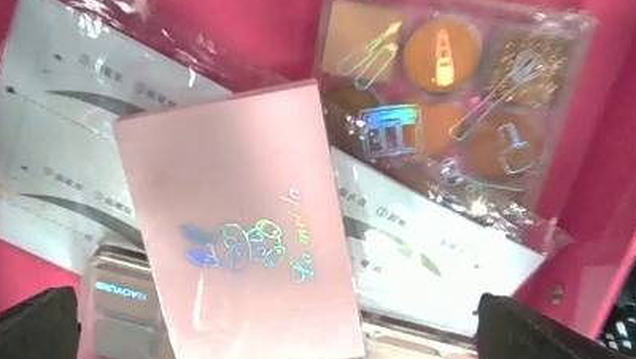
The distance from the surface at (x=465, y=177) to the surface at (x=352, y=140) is 3.1cm.
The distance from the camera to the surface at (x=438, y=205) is 18.3cm.
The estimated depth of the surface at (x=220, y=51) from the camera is 17.8cm.
